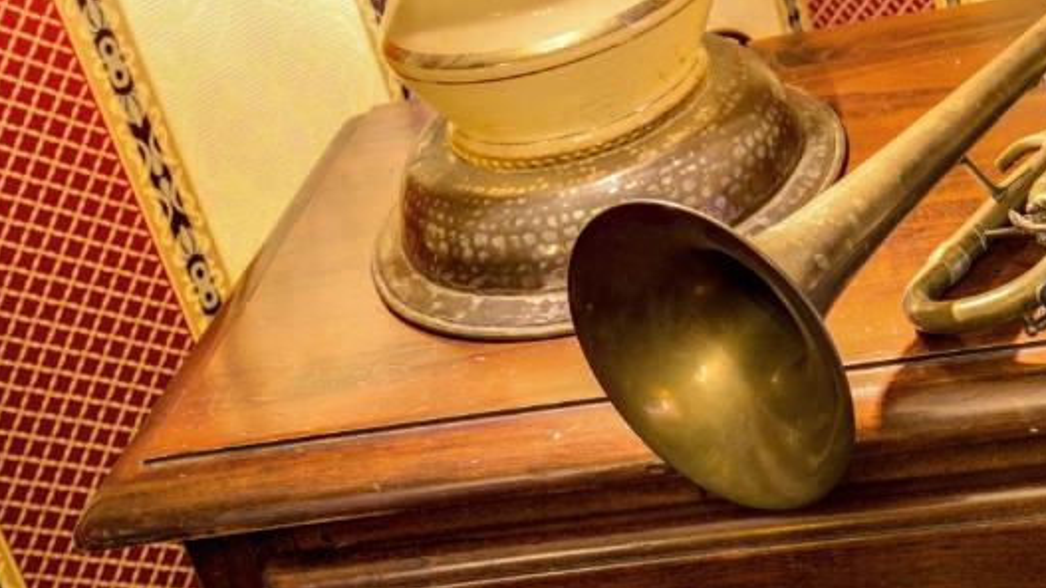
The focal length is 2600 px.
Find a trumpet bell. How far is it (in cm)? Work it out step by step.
Pixel: (713, 354)
Opposite edges: (596, 215), (826, 487)
Apparent span = √((826 − 596)² + (487 − 215)²) = 356 px
Actual span ≈ 12.8 cm
Depth = focal length × actual span / apparent span = 2600 × 12.8 / 356 = 93.5 cm
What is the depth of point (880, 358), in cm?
95.0
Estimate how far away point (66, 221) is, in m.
1.229
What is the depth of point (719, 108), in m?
1.057
